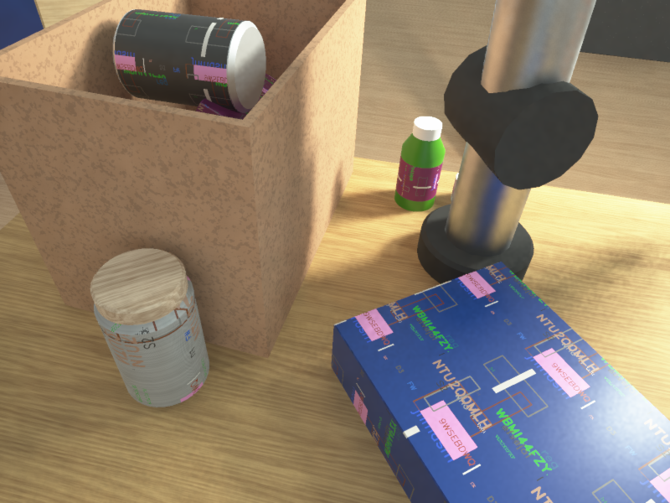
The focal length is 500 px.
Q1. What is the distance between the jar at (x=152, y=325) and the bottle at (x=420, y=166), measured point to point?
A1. 33.7 cm or so.

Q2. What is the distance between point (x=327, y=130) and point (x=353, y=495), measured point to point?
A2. 30.5 cm or so.

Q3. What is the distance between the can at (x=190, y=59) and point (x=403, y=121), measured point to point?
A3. 214.2 cm or so.

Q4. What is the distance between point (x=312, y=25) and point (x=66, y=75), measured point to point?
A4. 25.1 cm or so.

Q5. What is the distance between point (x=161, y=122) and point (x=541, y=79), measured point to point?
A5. 26.7 cm or so.

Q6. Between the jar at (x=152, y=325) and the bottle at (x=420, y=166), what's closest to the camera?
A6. I'd say the jar.

